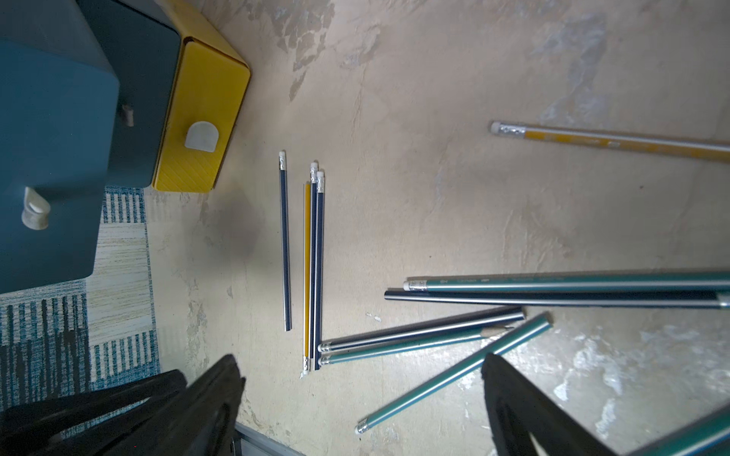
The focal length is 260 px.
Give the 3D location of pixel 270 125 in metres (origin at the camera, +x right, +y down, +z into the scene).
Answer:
(-0.106, -0.111, 0.305)

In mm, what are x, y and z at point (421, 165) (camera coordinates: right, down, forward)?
(46, -43, 195)

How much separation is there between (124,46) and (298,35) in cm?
16.1

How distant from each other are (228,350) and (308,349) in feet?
0.626

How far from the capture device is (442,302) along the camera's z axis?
185 millimetres

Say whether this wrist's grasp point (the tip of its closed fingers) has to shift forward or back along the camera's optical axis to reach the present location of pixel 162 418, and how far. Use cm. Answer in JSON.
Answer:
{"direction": "back", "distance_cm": 3.0}

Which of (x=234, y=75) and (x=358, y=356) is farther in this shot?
(x=234, y=75)

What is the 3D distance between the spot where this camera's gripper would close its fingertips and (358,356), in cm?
15.0

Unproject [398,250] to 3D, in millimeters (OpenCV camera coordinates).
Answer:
(31, 19, 209)

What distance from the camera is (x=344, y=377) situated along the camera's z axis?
248 mm

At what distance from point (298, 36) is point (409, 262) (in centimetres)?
24.8

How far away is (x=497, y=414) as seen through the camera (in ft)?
0.287

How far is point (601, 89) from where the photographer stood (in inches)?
5.29

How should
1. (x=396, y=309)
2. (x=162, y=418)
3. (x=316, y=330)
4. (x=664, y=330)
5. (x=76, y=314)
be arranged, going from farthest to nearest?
(x=76, y=314)
(x=316, y=330)
(x=396, y=309)
(x=664, y=330)
(x=162, y=418)

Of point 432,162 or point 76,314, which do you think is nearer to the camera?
point 432,162

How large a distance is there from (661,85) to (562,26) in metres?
0.056

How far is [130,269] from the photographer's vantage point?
2.044 feet

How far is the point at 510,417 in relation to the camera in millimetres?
83

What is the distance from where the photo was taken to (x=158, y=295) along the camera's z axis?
574 millimetres

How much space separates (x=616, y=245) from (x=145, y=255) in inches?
33.62

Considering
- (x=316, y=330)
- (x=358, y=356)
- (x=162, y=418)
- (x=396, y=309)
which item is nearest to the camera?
(x=162, y=418)

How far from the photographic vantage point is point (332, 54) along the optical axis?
244 mm

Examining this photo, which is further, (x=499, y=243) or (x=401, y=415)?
(x=401, y=415)

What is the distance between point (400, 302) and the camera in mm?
209

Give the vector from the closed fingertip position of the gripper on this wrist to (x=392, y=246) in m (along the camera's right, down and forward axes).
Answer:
(0.026, -0.034, 0.117)

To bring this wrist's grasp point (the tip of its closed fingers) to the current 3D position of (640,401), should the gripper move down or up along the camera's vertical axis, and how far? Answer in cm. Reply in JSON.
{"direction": "down", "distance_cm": 3.2}

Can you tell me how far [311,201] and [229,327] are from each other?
0.818 feet
